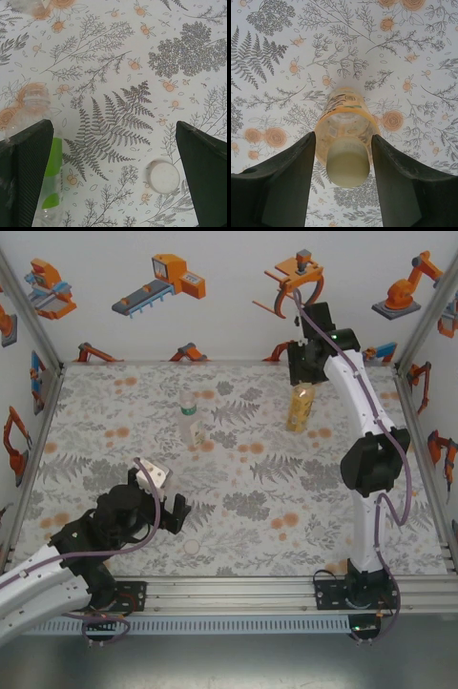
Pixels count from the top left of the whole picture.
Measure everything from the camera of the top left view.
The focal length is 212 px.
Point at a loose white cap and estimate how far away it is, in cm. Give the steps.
Location: (162, 176)
Opposite edges: (147, 175), (179, 177)
Apparent size = √((179 - 147)² + (177 - 175)²) = 32 px
Physical size ≈ 4.1 cm
Depth = focal length · physical size / apparent size = 212 · 4.1 / 32 = 27.2 cm
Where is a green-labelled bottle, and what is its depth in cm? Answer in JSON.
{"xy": [51, 181], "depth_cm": 22.1}
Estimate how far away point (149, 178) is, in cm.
26.5
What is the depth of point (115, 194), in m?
0.266
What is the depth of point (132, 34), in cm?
32.8
